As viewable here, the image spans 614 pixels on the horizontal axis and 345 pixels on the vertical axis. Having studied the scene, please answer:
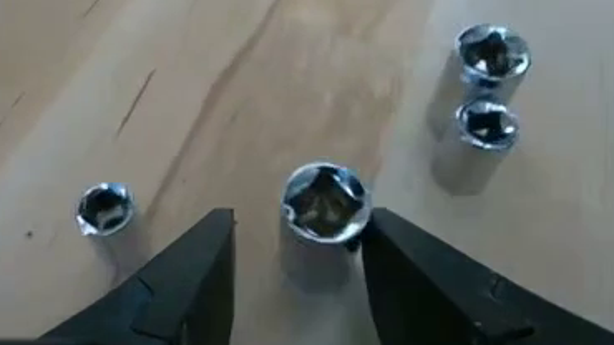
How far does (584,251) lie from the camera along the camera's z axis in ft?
0.412

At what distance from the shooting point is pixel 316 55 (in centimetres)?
15.1

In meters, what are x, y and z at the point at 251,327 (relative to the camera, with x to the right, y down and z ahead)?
(-0.012, 0.032, 0.112)

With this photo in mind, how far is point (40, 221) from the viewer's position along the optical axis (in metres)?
0.121

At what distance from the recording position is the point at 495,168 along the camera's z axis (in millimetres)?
124

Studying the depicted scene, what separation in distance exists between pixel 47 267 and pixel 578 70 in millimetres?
146

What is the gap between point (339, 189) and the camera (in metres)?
0.103

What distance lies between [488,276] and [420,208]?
0.050 metres

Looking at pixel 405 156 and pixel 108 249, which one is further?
pixel 405 156

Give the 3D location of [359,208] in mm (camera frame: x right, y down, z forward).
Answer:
(9, 7, 102)

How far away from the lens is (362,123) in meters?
0.140

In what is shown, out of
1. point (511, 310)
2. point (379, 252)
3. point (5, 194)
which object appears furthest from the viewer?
point (5, 194)

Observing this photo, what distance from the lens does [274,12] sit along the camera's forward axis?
0.160 meters

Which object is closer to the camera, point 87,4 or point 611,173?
point 611,173

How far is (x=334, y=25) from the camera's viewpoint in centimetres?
15.8

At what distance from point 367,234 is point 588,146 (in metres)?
0.070

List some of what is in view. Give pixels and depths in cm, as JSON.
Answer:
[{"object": "socket", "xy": [324, 203], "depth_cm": 10.3}]

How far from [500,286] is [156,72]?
0.348 feet
